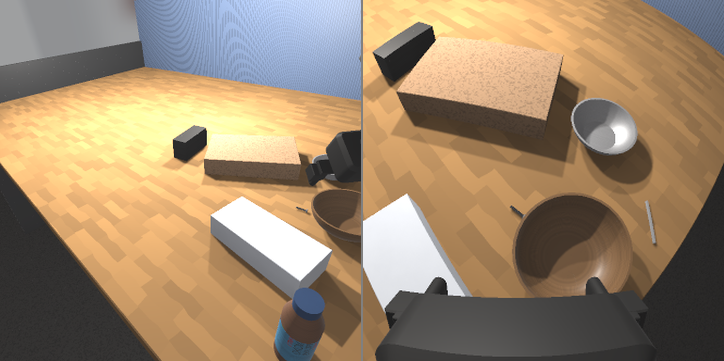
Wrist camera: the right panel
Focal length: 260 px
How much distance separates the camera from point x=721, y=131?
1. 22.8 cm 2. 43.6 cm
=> 2
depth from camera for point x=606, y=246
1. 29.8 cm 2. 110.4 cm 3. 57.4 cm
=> 1
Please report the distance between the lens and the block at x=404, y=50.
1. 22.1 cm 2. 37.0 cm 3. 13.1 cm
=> 2
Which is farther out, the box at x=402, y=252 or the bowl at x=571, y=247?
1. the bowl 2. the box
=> 1
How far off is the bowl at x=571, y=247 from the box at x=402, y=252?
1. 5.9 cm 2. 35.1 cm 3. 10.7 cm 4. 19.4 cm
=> 4
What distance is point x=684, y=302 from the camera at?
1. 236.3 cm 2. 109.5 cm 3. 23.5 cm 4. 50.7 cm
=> 2
